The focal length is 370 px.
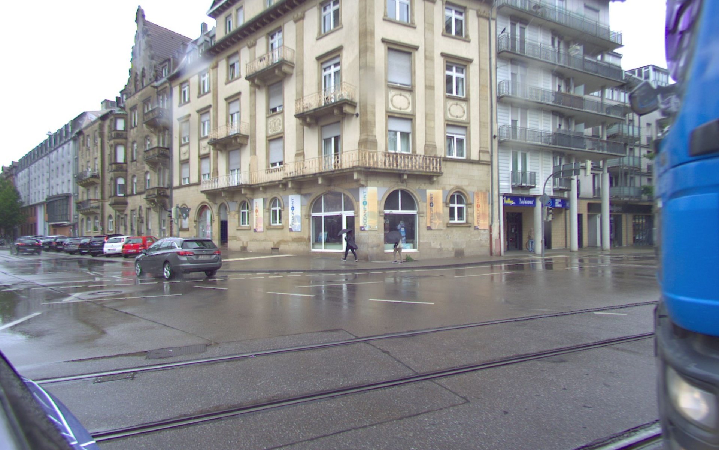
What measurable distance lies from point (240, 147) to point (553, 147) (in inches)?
859

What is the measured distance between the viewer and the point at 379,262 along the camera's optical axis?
1944cm

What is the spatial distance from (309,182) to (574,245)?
1953 cm

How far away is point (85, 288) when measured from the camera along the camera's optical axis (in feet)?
37.6

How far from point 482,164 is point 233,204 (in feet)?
57.5

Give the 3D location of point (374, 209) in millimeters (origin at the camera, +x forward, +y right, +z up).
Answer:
(19480, 1076, 751)

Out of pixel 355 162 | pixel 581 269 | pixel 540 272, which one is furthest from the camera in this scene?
pixel 581 269

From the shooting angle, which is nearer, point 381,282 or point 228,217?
point 381,282

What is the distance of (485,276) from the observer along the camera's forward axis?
22418 mm

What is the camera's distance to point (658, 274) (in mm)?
13305

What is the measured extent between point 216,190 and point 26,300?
18.6m

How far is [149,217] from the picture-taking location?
1503 inches

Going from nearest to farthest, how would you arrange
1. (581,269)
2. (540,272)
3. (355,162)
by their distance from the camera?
1. (355,162)
2. (540,272)
3. (581,269)

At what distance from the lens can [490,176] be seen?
22.9 m

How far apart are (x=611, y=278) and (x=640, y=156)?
648 inches

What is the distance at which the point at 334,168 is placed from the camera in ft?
65.1

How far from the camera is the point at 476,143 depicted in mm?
22631

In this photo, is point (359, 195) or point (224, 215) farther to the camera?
point (224, 215)

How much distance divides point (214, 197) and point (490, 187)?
20308mm

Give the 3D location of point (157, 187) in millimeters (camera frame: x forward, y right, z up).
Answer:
(36561, -19264, 3471)

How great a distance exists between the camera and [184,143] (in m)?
33.7

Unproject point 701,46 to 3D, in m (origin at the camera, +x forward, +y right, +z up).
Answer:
(1.50, 1.40, 0.69)

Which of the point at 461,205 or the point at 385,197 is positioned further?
the point at 461,205
